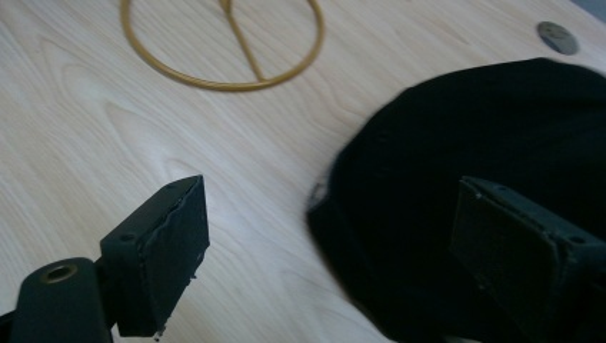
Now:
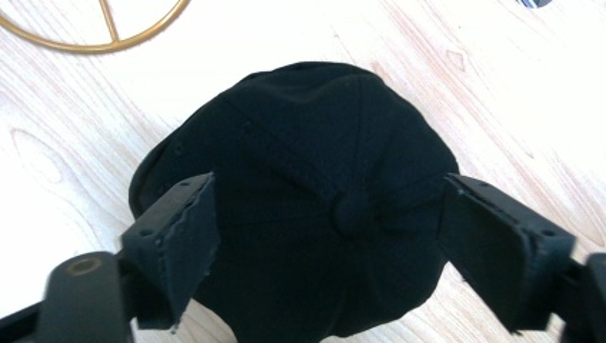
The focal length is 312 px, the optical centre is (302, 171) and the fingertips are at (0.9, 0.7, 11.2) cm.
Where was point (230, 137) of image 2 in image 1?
[480, 91]
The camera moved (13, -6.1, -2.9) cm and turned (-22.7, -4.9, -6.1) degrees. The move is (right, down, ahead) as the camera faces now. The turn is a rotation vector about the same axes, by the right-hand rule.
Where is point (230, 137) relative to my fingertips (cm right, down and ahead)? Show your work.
In image 1: (480, 91)
Lens distortion: small
Without the rotation = (480, 91) rotated by (22.7, 4.9, 6.1) degrees = (577, -47)
Disparity in x = 577 - 230 = 347 px
Pixels from centre = 577 - 302 = 275 px
Depth = (focal length * move right - pixels from centre * move ahead) / disparity = (312 * 13 - 275 * (-2.9)) / 347 = (4056 - (-797.5)) / 347 = 4853.5 / 347 = 14.0 cm
Right of the camera = (x - centre x) * depth / focal length = (230 - 302) * 14.0 / 312 = -3.2 cm
Down from the camera = (y - centre y) * depth / focal length = (137 - 171) * 14.0 / 312 = -1.5 cm
Offset = (right, down, depth) - fingertips = (-3.2, -1.5, 14.0) - (0.9, 0.7, 11.2) = (-4.1, -2.2, 2.8) cm
If I closed now, would that point be between the fingertips? no
